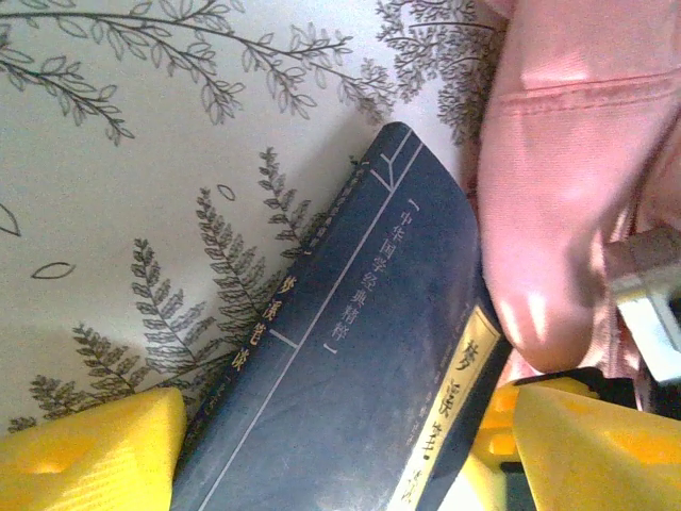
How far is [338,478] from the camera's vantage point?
11.2cm

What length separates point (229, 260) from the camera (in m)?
0.103

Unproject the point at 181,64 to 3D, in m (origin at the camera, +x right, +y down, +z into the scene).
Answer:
(-0.035, -0.041, 0.087)

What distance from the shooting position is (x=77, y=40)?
0.246 ft

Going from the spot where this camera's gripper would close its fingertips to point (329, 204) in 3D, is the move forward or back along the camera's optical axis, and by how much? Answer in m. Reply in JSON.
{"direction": "forward", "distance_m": 0.027}

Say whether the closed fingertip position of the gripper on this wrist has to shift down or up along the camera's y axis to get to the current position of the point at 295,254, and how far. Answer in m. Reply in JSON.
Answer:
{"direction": "up", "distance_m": 0.035}

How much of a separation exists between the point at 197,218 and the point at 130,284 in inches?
0.80

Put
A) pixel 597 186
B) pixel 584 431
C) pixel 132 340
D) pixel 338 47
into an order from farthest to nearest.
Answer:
pixel 597 186, pixel 338 47, pixel 132 340, pixel 584 431

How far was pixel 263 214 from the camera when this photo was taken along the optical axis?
0.107 metres

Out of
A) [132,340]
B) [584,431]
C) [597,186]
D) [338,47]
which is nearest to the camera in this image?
[584,431]

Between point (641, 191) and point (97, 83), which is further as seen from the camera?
point (641, 191)

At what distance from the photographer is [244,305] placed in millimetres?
108

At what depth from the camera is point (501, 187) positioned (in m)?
0.144

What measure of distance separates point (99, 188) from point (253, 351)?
0.047 m

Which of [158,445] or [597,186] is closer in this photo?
[158,445]

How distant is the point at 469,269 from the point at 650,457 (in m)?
0.085

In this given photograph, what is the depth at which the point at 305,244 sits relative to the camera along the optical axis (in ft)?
0.386

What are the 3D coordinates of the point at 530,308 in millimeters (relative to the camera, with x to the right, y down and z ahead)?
(72, 20, 160)

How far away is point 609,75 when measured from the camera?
12.3cm

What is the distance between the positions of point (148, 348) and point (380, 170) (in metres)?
0.073

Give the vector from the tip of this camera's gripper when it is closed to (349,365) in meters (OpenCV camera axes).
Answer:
(0.000, -0.005, 0.018)

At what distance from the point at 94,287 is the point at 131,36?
0.051 meters

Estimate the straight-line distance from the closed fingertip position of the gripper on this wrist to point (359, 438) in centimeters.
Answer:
2.8

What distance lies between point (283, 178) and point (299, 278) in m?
0.027

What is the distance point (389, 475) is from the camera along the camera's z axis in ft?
0.420

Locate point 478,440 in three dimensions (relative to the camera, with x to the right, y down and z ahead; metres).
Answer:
(0.057, 0.078, 0.174)
